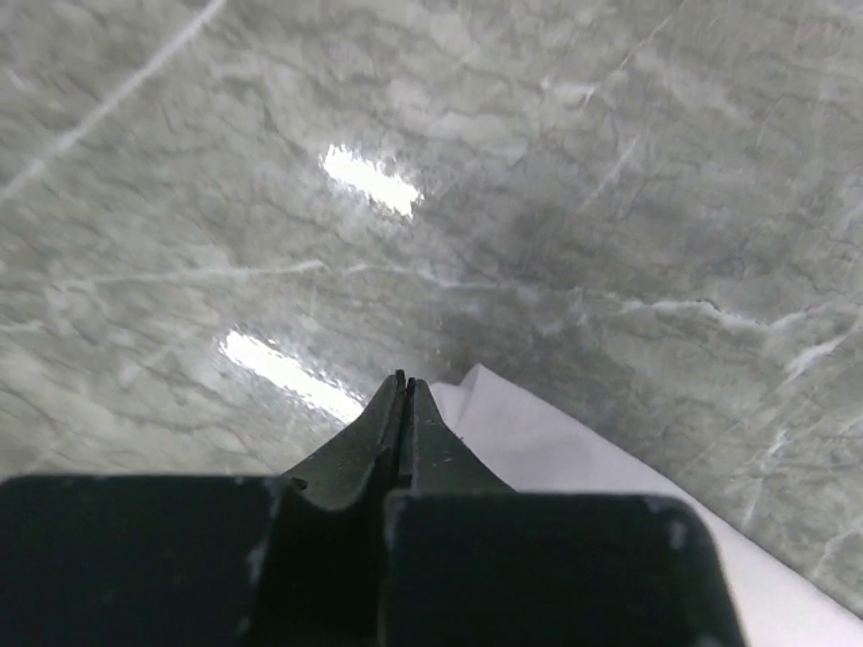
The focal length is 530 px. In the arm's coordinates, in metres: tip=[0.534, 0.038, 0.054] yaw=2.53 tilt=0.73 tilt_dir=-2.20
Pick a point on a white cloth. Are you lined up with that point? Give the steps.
White cloth: at (529, 441)
Going straight down, the gripper lands at: (413, 360)
Gap right in the image ≈ 0.041 m
Gap up in the image ≈ -0.029 m
Image right, in the arm's axes = (cos(yaw), sin(yaw)) = (cos(2.53), sin(2.53)) = (-0.819, 0.574)
Image up, in the arm's axes = (-sin(yaw), cos(yaw)) = (-0.574, -0.819)
Move = gap right · image right + gap up · image up = 0.041 · (-0.819, 0.574) + (-0.029) · (-0.574, -0.819) = (-0.017, 0.047) m
Goal = tip + move = (0.534, 0.038) + (-0.017, 0.047) = (0.517, 0.085) m
Length of the move = √((-0.017)² + 0.047²) = 0.050 m
Lined up (within 0.02 m)? 0.050 ≥ 0.02, so no
